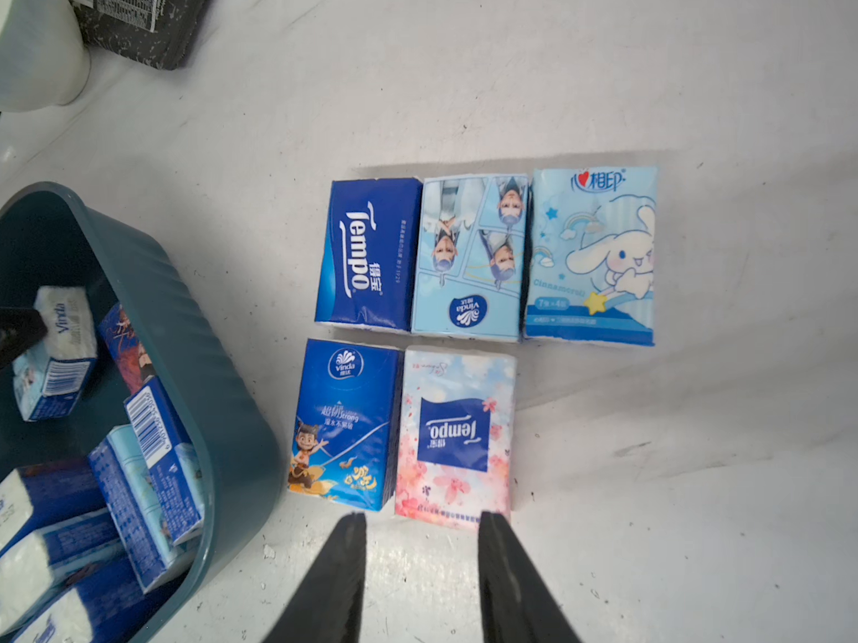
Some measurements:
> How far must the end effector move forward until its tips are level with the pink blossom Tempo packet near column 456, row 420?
7.1 cm.
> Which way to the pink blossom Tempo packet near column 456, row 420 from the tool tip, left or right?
Right.
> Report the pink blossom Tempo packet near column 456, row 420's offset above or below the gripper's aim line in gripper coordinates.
Down by 2.6 cm.
